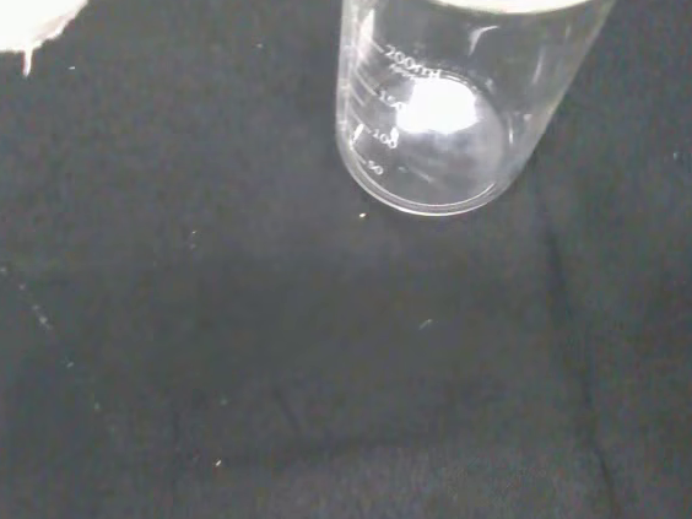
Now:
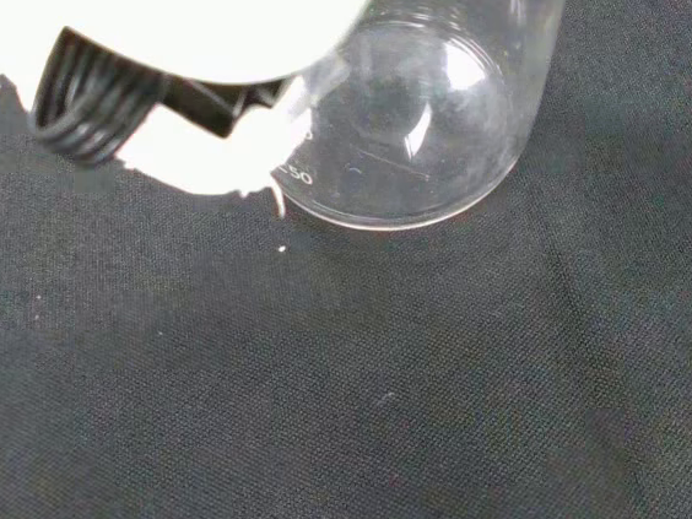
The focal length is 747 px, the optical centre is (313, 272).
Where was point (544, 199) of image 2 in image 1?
[548, 196]
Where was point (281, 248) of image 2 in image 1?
[361, 214]
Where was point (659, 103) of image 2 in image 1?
[639, 133]
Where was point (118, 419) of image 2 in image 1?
[249, 319]
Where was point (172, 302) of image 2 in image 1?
[285, 245]
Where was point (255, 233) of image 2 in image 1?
[344, 203]
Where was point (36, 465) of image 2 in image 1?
[196, 344]
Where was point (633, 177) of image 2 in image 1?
[613, 186]
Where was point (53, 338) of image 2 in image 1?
[205, 262]
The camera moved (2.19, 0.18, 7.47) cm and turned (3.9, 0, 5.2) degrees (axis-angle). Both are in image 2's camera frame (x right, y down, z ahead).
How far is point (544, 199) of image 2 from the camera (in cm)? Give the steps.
Same point in image 1: (548, 196)
Lens distortion: small
Corrected for the turn = (548, 196) rotated by (-3.9, 0, -5.2) degrees = (541, 226)
Shift in y = 226 - 199 = 27 px
Pixels from centre = 226 - 272 = -46 px
Depth = (focal length * move down - pixels from centre * move ahead) / shift = (747 * 0.18 - (-46) * 7.47) / 27 = (134.46 - (-343.62)) / 27 = 478.08 / 27 = 17.7 cm
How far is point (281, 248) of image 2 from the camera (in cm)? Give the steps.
Same point in image 1: (361, 214)
Lens distortion: small
Corrected for the turn = (361, 214) rotated by (-3.9, 0, -5.2) degrees = (358, 261)
Shift in x = 358 - 281 = 77 px
Pixels from centre = 358 - 313 = 45 px
Depth = (focal length * move right - pixels from centre * move ahead) / shift = (747 * 2.19 - 45 * 7.47) / 77 = (1635.93 - 336.15) / 77 = 1299.78 / 77 = 16.9 cm
